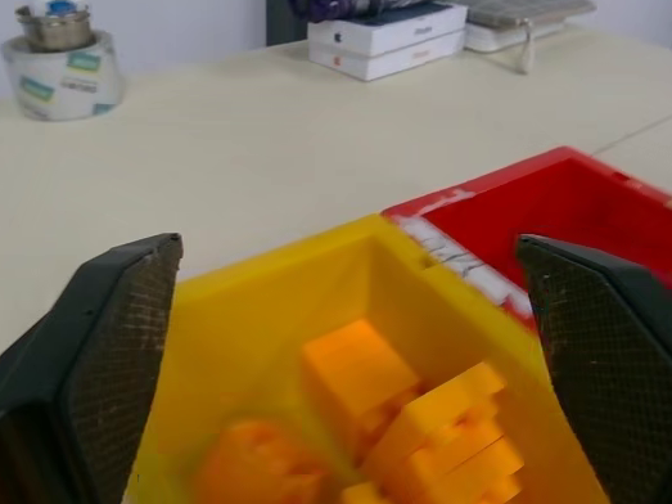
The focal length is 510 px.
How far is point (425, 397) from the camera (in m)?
0.150
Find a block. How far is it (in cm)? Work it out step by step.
Pixel: (257, 471)
Opposite edges: (202, 468), (323, 468)
Apparent size = 323 − 202 = 121 px
Physical size ≈ 4.2 cm
Distance from the camera = focal length × physical size / apparent size = 510 × 4.2 / 121 = 17.7 cm
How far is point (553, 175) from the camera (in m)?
0.256
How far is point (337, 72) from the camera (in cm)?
57.6
